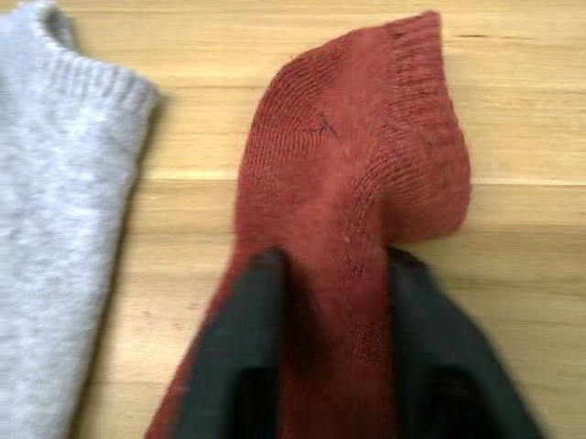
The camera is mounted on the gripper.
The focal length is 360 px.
- the point at (506, 382) distance from the rust red sock seen at (356, 164): 57 millimetres
- the rust red sock seen at (356, 164) camera depth: 92 millimetres
- the point at (277, 297) z distance from camera: 72 millimetres
- the point at (116, 277) vs the point at (506, 382) farther: the point at (116, 277)
- depth reading for the point at (59, 259): 105 millimetres
